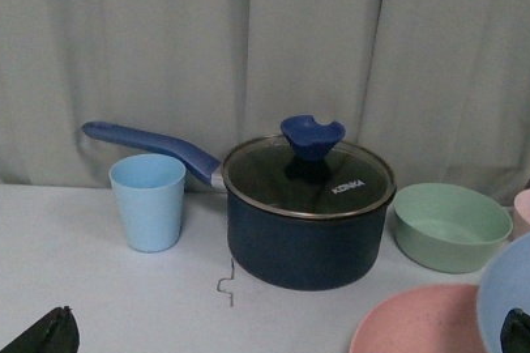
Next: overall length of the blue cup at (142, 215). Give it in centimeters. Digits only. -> 10.2
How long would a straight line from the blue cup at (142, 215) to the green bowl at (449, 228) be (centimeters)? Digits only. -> 34.3
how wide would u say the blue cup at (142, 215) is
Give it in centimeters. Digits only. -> 6.4
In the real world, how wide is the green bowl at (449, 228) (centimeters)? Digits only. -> 11.5
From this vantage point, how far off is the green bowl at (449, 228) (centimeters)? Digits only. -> 59.0
